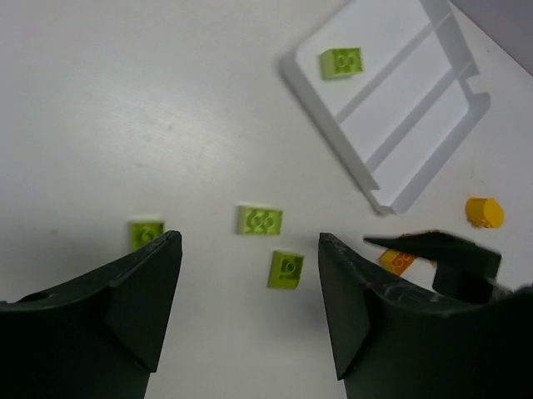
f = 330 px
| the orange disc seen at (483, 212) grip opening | 0.067 m |
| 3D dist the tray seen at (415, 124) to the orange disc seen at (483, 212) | 0.193 m |
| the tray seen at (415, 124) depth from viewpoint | 0.494 m |
